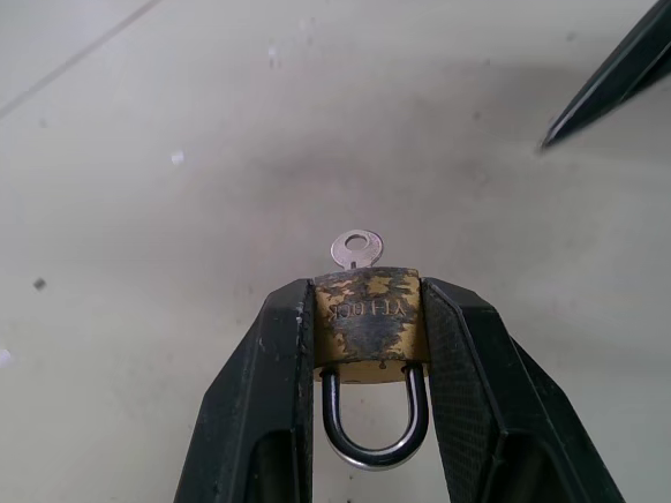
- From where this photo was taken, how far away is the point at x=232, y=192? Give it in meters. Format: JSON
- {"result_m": 0.173}
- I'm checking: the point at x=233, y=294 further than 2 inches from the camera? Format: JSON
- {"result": true}
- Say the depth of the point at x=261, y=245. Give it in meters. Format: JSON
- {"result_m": 0.155}
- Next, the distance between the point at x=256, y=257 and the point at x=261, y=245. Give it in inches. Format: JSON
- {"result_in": 0.2}
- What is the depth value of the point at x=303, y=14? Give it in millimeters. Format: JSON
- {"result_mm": 272}
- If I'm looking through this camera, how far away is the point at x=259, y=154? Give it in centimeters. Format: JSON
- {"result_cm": 18.7}
